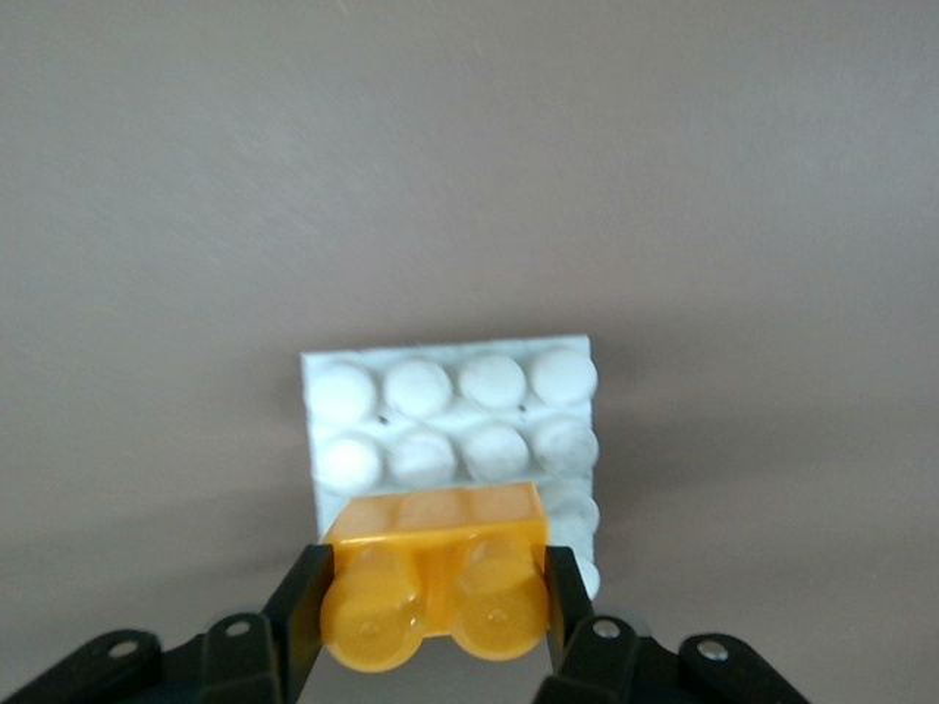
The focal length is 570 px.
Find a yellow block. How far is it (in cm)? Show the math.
Location: (437, 561)
Opposite edges: (331, 587), (541, 568)
Size in pixels = sqrt((541 - 331)**2 + (587 - 568)**2) = 211 px
Physical size ~ 5.4 cm
Depth = focal length * physical size / size in pixels = 570 * 5.4 / 211 = 14.6 cm
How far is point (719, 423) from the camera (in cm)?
28.5
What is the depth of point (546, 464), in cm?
25.5
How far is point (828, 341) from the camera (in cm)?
28.7
